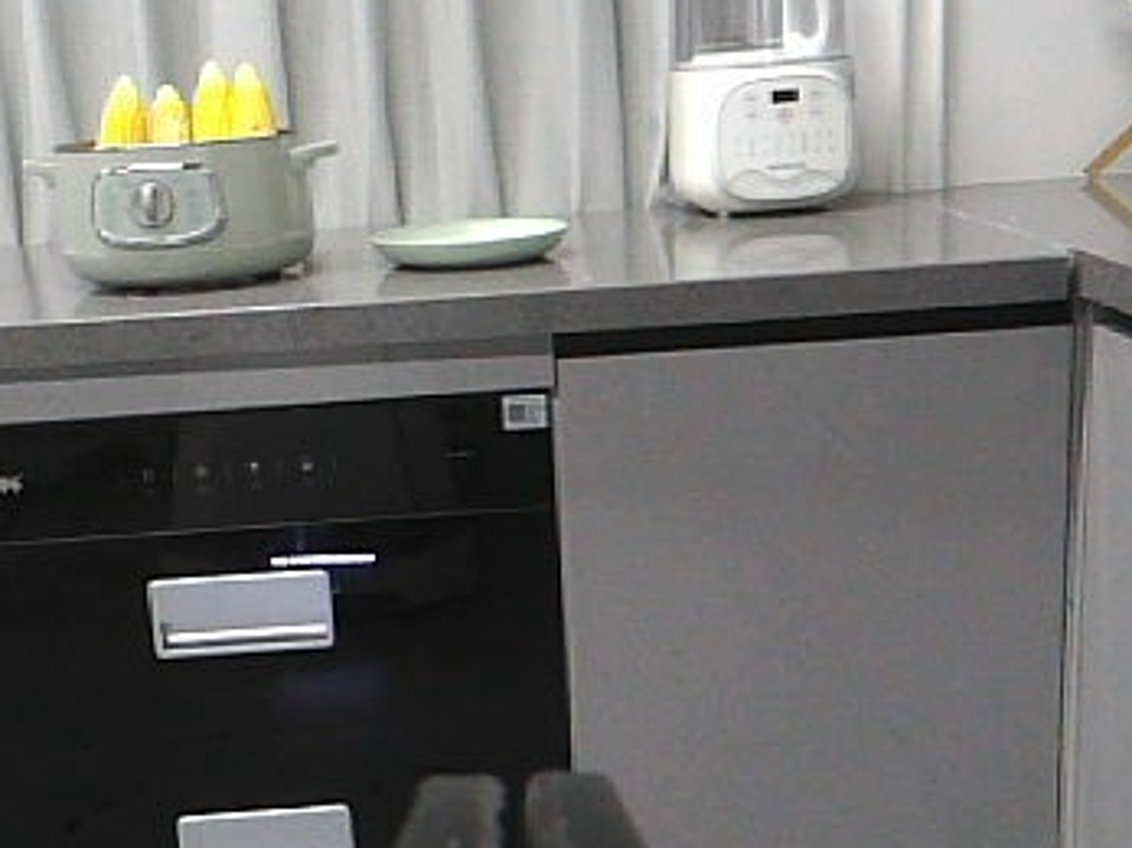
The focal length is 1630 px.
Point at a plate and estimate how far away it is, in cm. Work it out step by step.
Position in the image: (448, 246)
Endpoints: (373, 242), (556, 242)
Apparent size = 556 − 373 = 183 px
Actual size ≈ 17.7 cm
Depth = focal length × actual size ÷ apparent size = 1630 × 17.7 ÷ 183 = 157.7 cm
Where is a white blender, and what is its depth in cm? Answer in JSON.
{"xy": [761, 66], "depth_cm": 176.7}
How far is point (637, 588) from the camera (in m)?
1.475
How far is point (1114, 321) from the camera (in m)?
1.352
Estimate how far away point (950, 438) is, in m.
1.444
